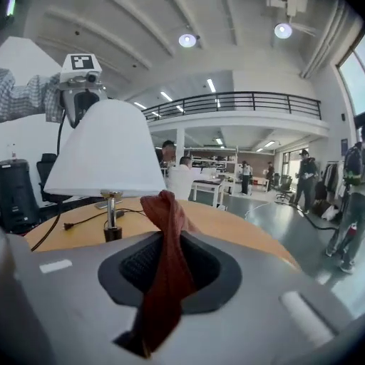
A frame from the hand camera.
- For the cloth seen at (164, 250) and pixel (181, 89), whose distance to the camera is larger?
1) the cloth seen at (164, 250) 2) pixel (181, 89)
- 2
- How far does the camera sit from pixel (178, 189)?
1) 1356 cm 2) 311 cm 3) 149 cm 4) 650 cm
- 3
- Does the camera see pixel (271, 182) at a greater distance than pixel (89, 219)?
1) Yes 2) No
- 1
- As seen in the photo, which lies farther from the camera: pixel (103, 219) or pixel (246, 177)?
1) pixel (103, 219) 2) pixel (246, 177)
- 2
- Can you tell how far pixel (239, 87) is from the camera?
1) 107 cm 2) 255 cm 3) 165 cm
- 2
